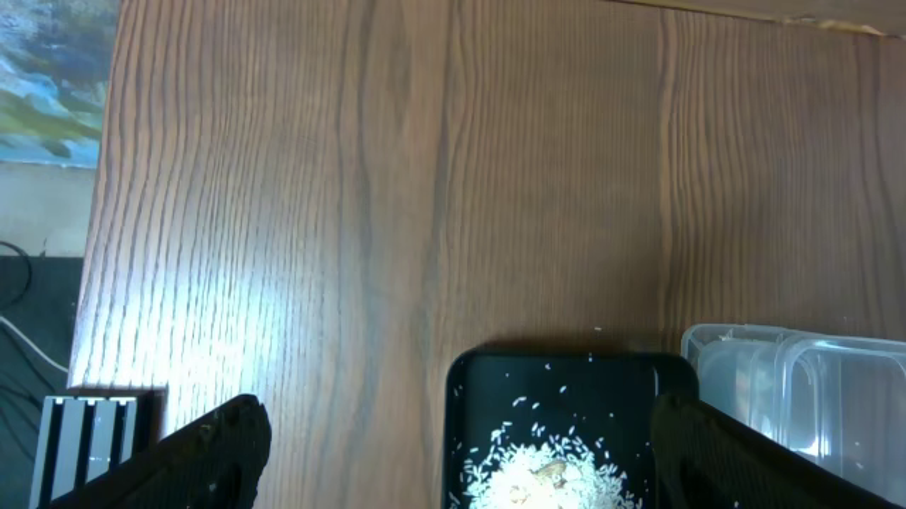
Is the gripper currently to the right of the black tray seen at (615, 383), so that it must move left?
No
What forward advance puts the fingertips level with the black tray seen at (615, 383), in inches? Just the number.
8.5
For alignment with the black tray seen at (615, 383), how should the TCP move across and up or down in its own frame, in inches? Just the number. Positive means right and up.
5.0, -7.2
